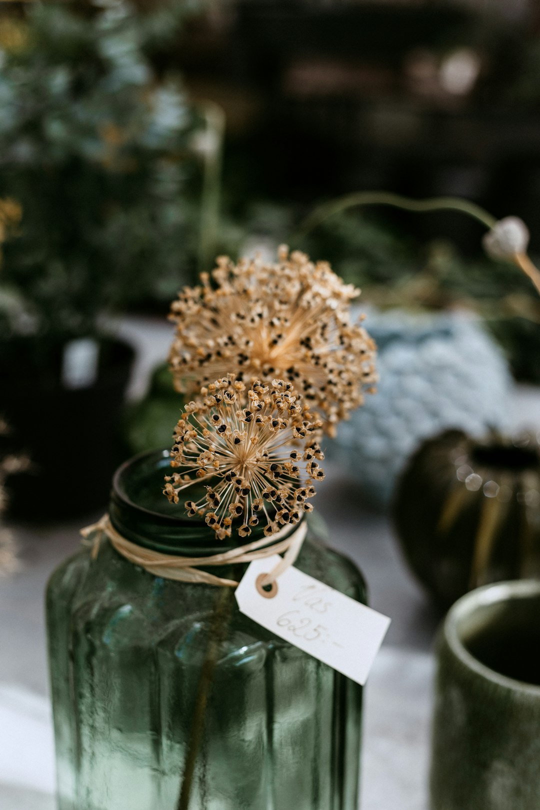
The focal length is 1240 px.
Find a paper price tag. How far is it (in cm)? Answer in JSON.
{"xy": [315, 618], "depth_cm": 57.2}
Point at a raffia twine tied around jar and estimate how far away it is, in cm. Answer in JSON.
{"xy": [193, 564], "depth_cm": 55.8}
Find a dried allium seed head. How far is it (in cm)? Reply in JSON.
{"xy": [274, 331], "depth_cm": 58.8}
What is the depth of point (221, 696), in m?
0.562
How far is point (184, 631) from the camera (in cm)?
57.0
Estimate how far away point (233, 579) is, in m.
0.566
